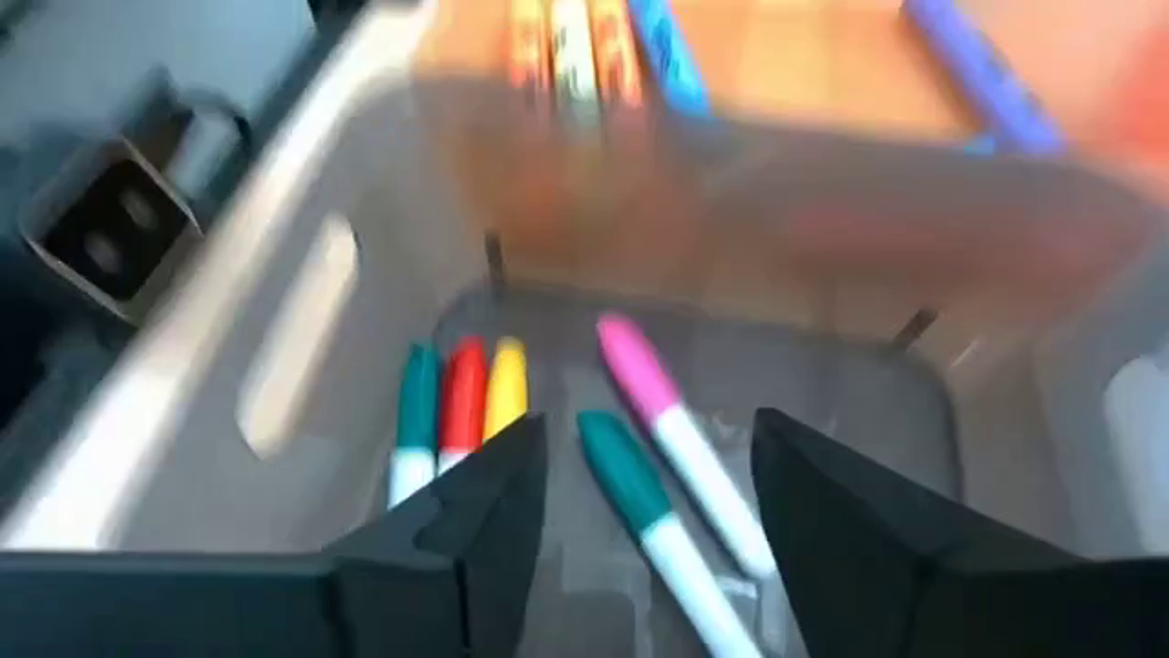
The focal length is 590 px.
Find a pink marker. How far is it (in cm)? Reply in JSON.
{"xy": [667, 421], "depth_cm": 16.9}
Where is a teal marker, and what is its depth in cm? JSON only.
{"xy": [640, 503], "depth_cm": 15.6}
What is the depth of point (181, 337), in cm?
19.3
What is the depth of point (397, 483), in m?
0.158
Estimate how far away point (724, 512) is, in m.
0.160
